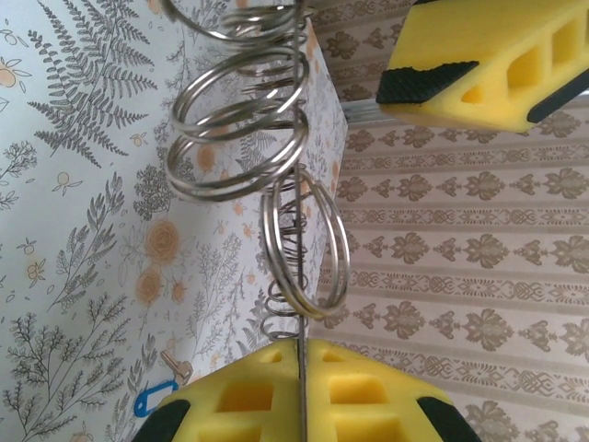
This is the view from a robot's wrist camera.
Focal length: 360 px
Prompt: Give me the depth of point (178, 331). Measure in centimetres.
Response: 34.9 cm, roughly.

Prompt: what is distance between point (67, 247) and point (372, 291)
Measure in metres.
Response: 0.546 m

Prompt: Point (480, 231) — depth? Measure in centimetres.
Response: 66.9 cm or so.

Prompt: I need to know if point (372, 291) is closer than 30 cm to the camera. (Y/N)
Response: N.

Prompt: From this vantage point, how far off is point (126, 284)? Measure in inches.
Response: 11.6 in from the camera.

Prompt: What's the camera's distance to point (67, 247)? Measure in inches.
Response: Around 9.8 in.

